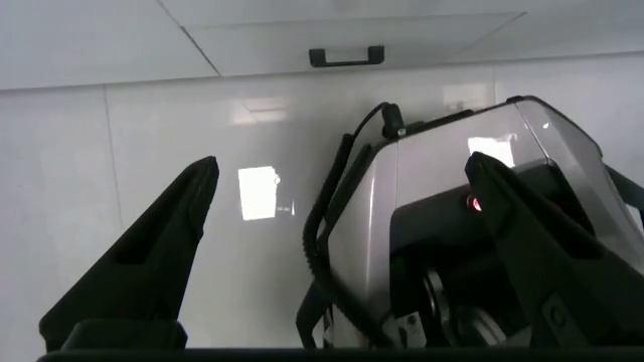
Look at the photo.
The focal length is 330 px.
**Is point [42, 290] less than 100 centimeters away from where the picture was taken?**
Yes

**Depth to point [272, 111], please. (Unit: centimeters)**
61.0 centimeters

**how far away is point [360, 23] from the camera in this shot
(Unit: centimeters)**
33.1 centimeters

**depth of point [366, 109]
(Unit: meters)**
0.625 meters

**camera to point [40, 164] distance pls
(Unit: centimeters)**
58.2 centimeters

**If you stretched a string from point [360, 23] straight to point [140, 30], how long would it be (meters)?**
0.206 meters

